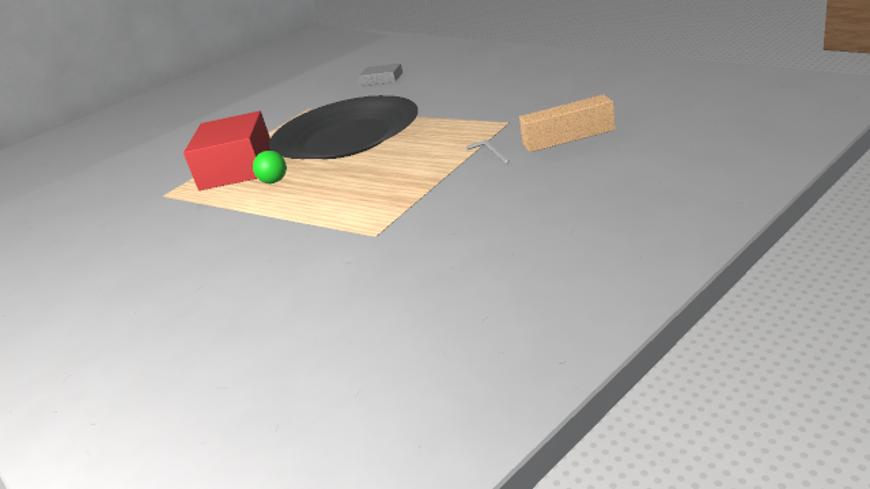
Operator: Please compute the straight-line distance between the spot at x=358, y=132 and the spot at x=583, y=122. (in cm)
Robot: 30.8
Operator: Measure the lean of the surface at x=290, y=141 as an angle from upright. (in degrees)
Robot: 68
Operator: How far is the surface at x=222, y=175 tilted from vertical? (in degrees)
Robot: 0
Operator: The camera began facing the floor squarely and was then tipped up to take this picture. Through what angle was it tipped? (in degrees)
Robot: 60
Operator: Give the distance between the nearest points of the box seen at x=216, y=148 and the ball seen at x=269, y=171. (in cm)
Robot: 0.7
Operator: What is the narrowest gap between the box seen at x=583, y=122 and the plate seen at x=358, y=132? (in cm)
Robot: 15.1
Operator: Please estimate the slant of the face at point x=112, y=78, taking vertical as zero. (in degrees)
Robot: 0
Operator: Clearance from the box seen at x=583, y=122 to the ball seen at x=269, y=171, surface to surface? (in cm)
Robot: 28.3
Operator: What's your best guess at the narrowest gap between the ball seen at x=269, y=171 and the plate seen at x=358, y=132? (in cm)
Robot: 0.7
